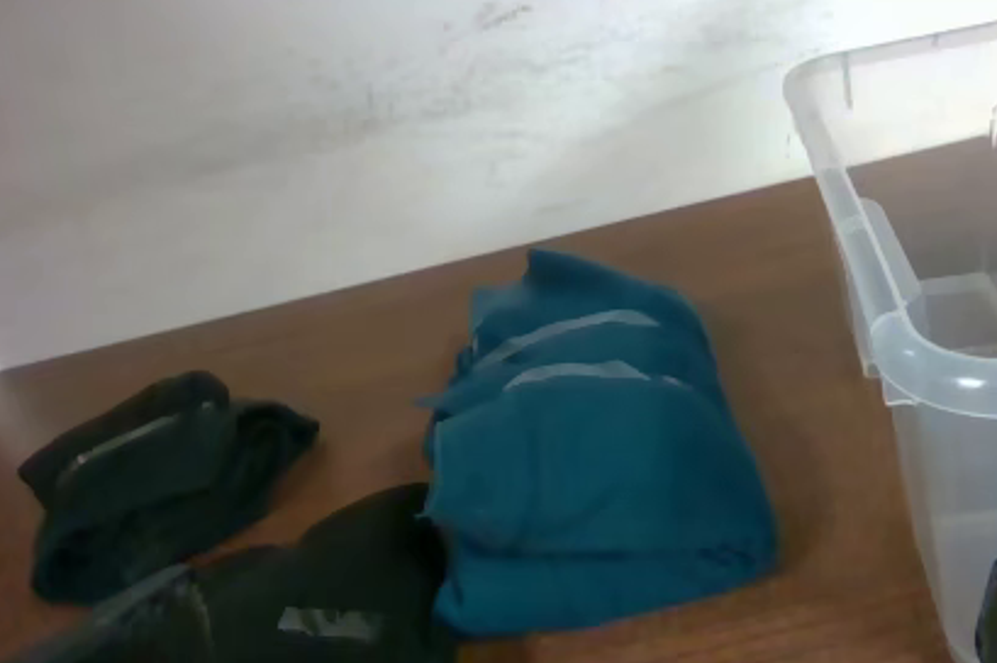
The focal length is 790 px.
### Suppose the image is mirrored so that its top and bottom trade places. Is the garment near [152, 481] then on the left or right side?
Left.

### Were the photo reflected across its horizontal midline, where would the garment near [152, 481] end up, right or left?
Left.

